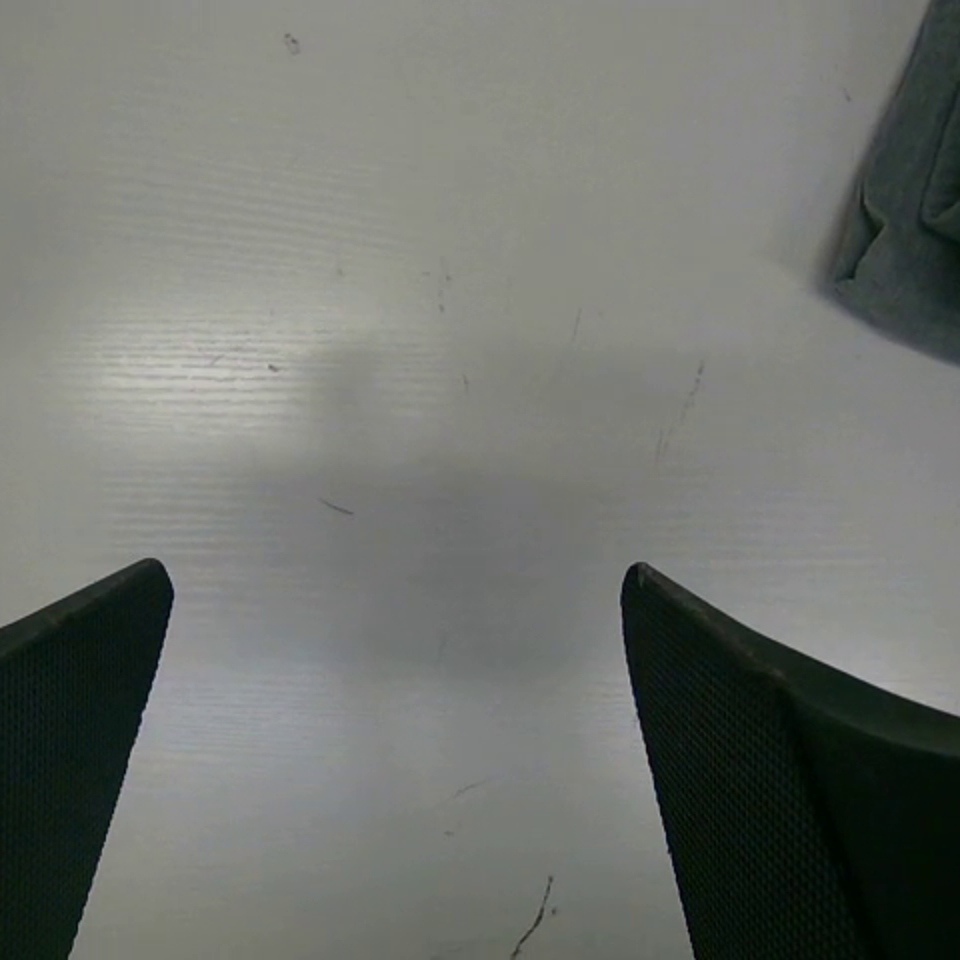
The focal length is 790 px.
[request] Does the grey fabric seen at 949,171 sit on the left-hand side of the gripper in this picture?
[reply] No.
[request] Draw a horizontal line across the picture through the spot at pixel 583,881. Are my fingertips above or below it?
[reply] Above.
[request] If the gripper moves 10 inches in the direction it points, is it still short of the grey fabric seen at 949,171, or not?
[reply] No.
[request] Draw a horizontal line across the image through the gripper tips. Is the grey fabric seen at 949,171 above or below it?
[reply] Above.
